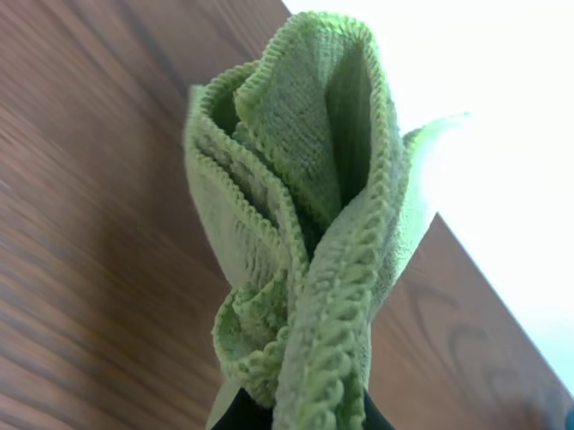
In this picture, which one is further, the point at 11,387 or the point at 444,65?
the point at 444,65

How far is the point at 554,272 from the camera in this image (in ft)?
1.576

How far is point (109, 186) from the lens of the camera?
0.710 feet

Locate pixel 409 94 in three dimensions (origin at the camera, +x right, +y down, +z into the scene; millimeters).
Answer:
(115, -113, 362)

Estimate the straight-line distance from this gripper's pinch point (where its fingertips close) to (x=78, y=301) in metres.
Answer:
0.153

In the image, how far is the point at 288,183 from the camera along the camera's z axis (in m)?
0.101

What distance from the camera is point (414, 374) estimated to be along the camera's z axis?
1.254ft

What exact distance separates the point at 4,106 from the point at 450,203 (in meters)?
0.418

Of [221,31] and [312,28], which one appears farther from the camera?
[221,31]

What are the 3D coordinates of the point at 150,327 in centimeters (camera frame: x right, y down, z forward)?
(-7.9, 6.5, 22.4)

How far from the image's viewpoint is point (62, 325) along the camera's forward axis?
0.197 m

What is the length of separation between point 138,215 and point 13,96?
0.083 metres

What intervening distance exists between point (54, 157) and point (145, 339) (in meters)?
0.110

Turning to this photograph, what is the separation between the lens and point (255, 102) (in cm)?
9.5

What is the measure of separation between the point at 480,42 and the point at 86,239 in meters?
0.317

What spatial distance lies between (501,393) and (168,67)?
551 mm

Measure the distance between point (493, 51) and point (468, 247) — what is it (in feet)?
0.809

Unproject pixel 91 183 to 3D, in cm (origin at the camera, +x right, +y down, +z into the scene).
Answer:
(-10.6, -1.7, 21.1)

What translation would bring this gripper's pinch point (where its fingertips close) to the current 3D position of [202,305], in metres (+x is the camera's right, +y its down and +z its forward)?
(-0.054, 0.023, 0.151)

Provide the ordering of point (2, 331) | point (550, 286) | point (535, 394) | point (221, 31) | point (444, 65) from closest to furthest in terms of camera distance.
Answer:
point (2, 331) < point (221, 31) < point (444, 65) < point (550, 286) < point (535, 394)

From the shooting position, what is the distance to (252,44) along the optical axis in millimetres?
289

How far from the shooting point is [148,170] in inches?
9.11

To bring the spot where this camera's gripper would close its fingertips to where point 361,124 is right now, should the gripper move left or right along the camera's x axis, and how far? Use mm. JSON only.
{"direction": "right", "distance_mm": 20}

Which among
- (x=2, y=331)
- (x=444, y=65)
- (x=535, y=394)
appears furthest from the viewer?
(x=535, y=394)

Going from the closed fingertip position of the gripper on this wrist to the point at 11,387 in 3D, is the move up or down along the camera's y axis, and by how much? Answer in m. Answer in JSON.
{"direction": "down", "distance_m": 0.047}

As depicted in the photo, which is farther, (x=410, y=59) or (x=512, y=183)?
(x=512, y=183)

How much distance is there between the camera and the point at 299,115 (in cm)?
10.0
